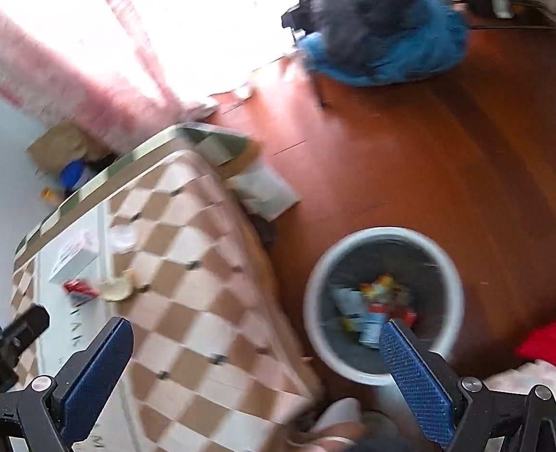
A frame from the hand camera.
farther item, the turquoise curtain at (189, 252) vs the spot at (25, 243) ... No turquoise curtain visible.
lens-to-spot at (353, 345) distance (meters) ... 0.545
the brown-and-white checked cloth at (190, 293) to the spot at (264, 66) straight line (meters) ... 1.126
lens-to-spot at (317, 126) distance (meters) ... 0.938
